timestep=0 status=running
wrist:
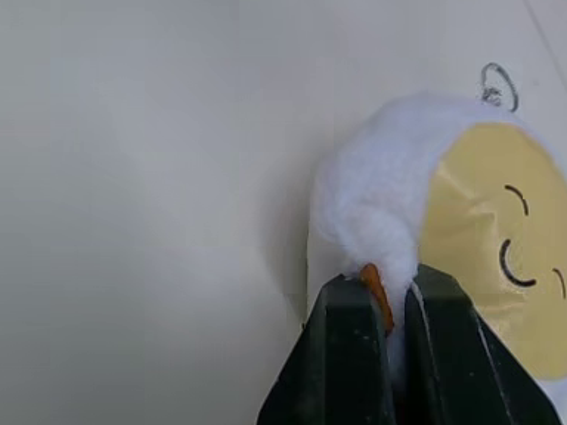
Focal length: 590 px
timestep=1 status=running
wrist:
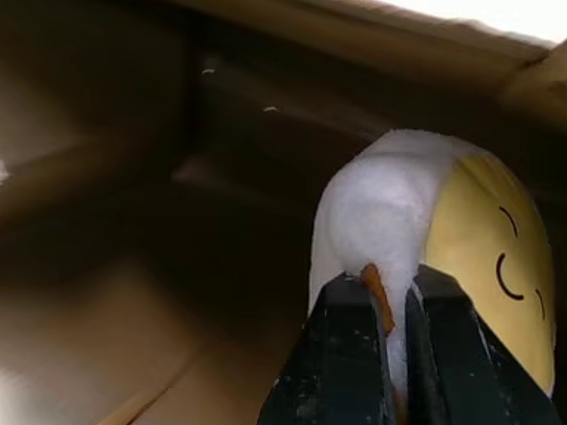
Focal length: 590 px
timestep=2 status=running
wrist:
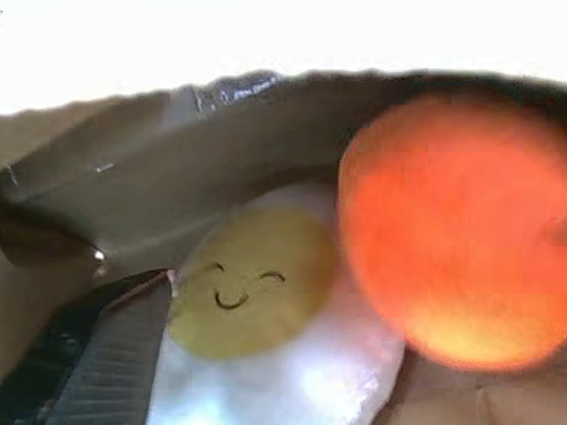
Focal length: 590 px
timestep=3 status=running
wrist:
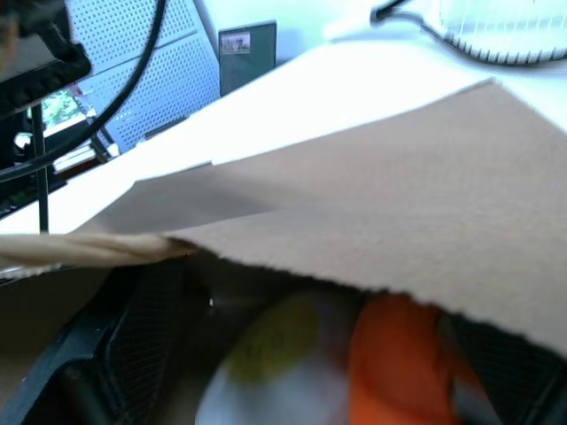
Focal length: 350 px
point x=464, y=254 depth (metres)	0.077
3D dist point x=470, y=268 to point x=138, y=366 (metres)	0.070
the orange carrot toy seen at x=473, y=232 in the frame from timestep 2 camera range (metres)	0.083
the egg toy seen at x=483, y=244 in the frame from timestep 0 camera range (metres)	0.107
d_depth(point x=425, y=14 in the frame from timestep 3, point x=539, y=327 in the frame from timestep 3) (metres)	0.423
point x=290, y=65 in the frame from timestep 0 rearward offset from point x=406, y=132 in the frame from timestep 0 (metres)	0.036
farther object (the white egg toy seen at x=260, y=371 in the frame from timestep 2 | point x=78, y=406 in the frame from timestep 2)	white egg toy seen at x=260, y=371 in the frame from timestep 2
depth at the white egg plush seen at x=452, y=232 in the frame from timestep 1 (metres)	0.101
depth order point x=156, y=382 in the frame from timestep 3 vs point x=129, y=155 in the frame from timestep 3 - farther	point x=129, y=155 in the frame from timestep 3
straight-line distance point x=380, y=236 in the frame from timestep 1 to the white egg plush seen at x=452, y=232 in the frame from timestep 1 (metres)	0.018
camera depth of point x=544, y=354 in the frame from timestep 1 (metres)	0.116
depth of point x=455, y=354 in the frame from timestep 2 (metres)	0.087
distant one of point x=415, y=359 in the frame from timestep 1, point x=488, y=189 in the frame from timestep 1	point x=488, y=189 in the frame from timestep 1
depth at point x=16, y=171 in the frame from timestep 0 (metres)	0.101
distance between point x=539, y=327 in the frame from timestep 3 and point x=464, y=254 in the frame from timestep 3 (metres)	0.019
